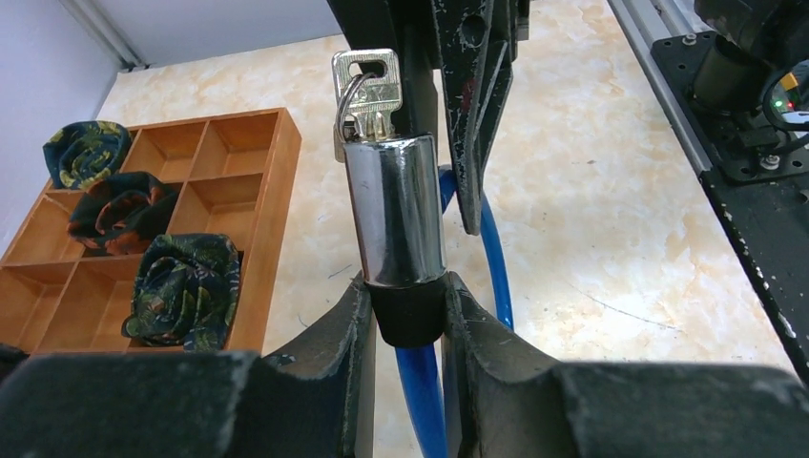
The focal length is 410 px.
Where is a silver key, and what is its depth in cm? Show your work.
Position in the image: (378, 99)
Edge pixels: (335, 98), (401, 91)
Span in pixels = sqrt((401 - 335)**2 + (98 - 91)**2) = 66 px
Physical span ~ 1.9 cm
Depth = focal length * physical span / span in pixels = 410 * 1.9 / 66 = 11.8 cm
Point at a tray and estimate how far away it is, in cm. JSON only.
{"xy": [223, 156], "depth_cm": 47.2}
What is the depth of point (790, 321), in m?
0.30
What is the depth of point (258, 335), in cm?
34.7
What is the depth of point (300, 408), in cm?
4.8
